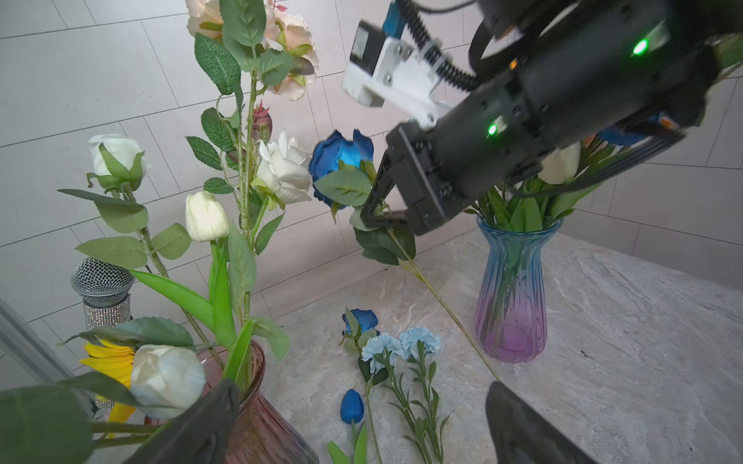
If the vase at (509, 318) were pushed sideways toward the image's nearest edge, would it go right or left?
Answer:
right
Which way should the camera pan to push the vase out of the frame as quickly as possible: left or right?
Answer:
left
